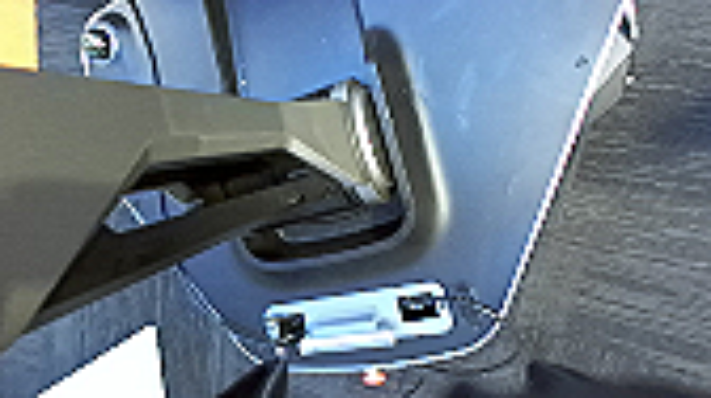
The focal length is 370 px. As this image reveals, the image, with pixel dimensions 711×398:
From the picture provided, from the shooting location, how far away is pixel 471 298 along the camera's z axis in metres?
0.38

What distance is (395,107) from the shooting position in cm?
39.1

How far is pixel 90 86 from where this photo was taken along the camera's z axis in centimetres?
12.7

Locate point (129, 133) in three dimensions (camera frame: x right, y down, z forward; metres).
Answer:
(-0.080, -0.026, 0.137)

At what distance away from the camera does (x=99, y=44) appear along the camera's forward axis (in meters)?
0.51

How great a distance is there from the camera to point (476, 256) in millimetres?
375

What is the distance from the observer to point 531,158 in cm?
35.0

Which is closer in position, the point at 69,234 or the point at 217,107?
the point at 69,234

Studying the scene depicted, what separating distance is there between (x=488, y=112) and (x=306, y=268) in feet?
0.86

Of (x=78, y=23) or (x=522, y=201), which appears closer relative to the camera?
(x=522, y=201)

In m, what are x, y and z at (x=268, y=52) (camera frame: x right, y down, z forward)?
(-0.098, -0.191, 0.470)

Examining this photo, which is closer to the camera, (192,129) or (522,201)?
(192,129)

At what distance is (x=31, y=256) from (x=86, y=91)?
0.188ft

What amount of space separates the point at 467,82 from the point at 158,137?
30.7 centimetres

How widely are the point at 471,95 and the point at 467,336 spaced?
0.807 ft

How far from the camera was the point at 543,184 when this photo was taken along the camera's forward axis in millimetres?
348

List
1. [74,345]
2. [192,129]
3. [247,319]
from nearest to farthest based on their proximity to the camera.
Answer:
1. [192,129]
2. [247,319]
3. [74,345]

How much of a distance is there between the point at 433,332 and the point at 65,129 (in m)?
0.37

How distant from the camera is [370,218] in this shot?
438 mm

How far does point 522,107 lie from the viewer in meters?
0.35

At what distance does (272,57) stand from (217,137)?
324 millimetres

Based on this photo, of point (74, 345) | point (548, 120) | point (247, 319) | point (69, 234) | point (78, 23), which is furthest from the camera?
point (74, 345)

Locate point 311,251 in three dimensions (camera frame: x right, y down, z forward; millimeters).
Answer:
(-40, 58, 431)
